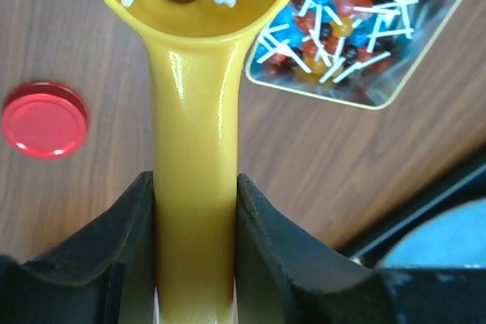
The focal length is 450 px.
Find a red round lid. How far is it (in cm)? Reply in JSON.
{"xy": [45, 120], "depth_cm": 32.9}
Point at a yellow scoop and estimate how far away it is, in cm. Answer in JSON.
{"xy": [197, 42], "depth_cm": 10.5}
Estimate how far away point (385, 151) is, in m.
0.423
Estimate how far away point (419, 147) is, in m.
0.427
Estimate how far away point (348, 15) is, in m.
0.312
